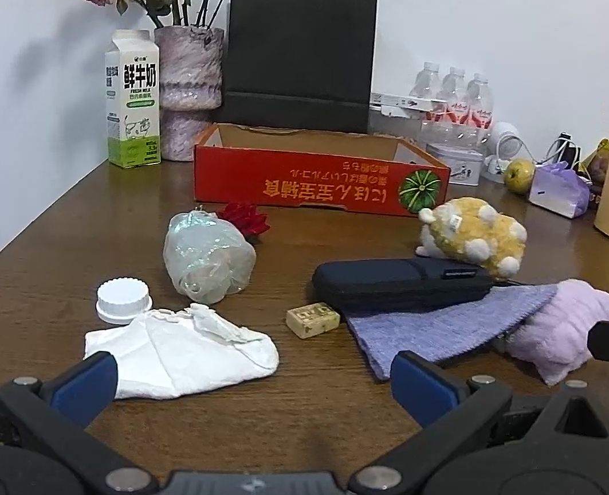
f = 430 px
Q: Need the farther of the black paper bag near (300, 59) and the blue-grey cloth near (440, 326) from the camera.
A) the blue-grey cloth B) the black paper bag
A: B
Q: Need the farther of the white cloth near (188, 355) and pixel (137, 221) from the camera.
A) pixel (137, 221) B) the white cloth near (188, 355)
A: A
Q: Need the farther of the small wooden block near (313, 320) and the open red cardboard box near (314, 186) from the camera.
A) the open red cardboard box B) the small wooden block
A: A
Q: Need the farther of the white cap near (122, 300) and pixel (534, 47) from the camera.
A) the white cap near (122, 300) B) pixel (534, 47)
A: B
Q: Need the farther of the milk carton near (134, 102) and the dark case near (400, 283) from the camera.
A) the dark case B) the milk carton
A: B
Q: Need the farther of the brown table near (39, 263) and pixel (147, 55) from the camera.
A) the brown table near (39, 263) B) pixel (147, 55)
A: B
